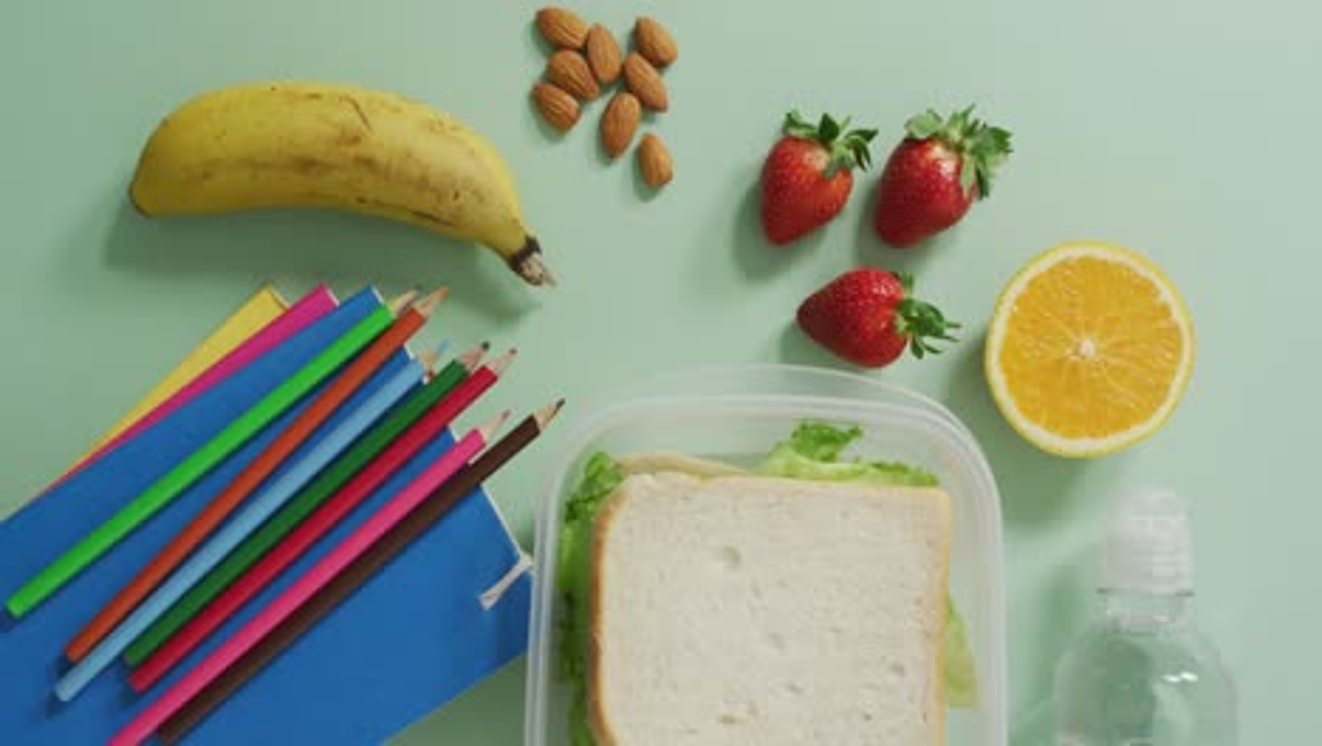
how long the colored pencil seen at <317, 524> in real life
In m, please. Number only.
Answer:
0.169
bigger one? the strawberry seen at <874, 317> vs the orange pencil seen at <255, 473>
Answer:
orange pencil
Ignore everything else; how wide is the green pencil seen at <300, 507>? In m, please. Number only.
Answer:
0.008
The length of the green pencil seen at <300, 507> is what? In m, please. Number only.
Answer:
0.159
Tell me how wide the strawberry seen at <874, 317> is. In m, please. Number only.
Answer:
0.034
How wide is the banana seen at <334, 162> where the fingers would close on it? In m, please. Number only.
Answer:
0.041
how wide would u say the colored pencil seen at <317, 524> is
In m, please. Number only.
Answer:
0.007
